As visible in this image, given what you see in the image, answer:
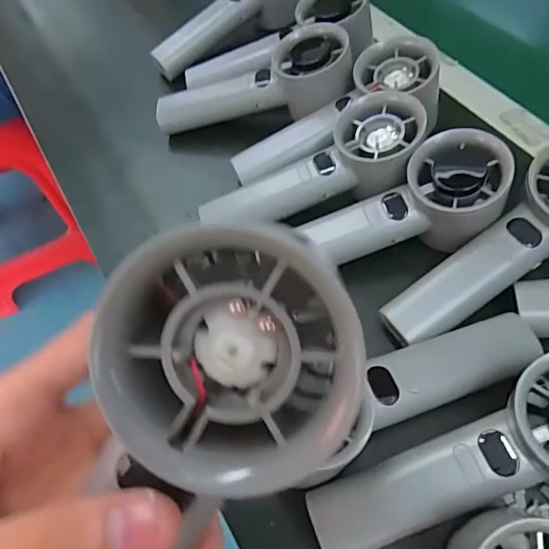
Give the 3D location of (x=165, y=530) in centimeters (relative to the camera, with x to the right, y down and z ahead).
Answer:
(-2.5, 5.8, 10.8)

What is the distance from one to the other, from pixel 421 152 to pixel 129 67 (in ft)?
1.390

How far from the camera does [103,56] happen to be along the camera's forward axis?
1.898 ft

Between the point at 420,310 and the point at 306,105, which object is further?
the point at 306,105

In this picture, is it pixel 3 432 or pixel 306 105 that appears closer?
pixel 3 432

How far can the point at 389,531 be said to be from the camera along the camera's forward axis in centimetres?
21.9

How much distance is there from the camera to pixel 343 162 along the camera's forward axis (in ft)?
1.025

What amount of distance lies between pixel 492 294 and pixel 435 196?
66mm

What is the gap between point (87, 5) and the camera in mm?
605

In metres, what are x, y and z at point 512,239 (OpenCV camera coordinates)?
(0.135, -0.020, 0.271)

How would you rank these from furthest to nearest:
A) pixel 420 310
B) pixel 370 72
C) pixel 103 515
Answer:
1. pixel 370 72
2. pixel 420 310
3. pixel 103 515

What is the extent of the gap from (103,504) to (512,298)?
0.794ft

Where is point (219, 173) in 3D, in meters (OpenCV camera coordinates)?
(-0.047, -0.085, 0.403)

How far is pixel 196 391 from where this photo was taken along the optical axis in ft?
0.357

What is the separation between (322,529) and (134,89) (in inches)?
19.31

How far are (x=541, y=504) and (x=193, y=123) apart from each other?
0.341m

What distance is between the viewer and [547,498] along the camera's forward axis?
23.7 centimetres

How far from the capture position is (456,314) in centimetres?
27.0

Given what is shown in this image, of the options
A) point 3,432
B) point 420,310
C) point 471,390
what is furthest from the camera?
point 420,310

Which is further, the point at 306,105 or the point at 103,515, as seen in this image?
the point at 306,105

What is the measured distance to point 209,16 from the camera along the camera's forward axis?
0.427m

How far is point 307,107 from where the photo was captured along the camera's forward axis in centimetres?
36.5

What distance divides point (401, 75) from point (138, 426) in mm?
310
